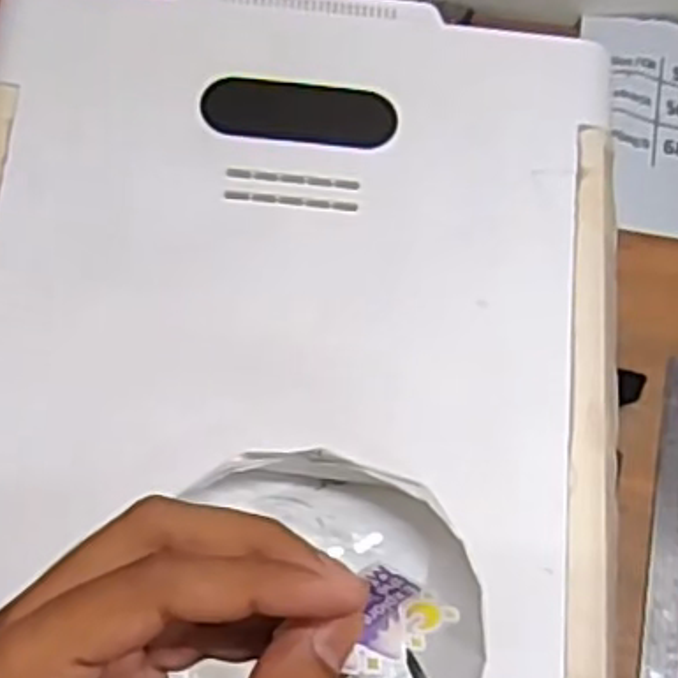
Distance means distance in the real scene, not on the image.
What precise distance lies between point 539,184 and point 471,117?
62 millimetres

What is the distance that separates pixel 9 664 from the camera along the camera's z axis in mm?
217

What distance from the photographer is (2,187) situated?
61.9 centimetres

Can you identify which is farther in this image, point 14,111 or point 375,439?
point 14,111

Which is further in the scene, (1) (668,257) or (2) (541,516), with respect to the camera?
(1) (668,257)

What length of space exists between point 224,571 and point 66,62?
51.3 cm

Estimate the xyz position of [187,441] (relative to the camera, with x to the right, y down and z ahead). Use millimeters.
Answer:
(-86, 58, 566)

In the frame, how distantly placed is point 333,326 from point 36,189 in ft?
0.658

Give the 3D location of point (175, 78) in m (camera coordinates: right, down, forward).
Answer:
(-0.105, -0.165, 0.662)

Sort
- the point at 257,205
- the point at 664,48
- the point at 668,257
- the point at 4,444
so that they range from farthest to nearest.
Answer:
the point at 664,48 → the point at 668,257 → the point at 257,205 → the point at 4,444

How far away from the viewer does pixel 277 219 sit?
0.629 metres

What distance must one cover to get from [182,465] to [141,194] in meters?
0.175

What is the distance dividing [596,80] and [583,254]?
128 mm

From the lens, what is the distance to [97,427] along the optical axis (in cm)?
56.7

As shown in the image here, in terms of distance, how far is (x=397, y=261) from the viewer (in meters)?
0.626

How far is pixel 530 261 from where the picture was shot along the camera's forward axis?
633 millimetres

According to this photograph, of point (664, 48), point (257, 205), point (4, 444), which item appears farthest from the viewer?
point (664, 48)

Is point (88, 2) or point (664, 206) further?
point (664, 206)

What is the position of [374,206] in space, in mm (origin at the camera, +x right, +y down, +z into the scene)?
(21, -80, 638)

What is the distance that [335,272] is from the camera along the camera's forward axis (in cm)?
61.8

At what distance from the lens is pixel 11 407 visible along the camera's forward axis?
56.6 cm

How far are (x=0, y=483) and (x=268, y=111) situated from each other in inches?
11.32

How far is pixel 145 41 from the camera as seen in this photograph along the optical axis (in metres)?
0.671
